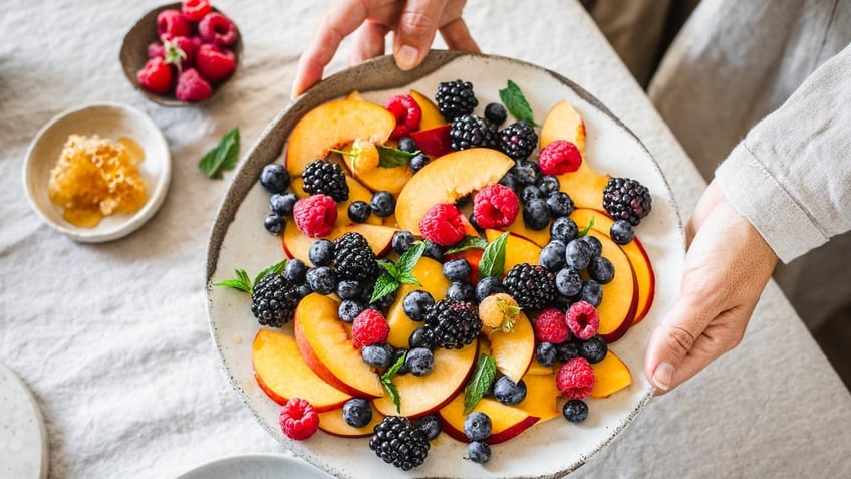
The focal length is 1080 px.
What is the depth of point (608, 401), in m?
0.575
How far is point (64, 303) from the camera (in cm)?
68.0
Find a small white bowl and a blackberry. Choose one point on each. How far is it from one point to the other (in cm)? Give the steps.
Small white bowl: pixel (101, 128), depth ≈ 72.1 cm
Blackberry: pixel (399, 443), depth ≈ 54.3 cm
Offset across the image ≈ 26.9 cm
Depth offset = 72.1 − 54.3 = 17.8 cm
Straight-line distance = √(offset across the image² + depth offset²) = √(26.9² + 17.8²) = 32.3 cm
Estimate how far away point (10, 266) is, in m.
0.690
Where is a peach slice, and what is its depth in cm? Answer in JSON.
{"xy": [449, 182], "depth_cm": 61.2}
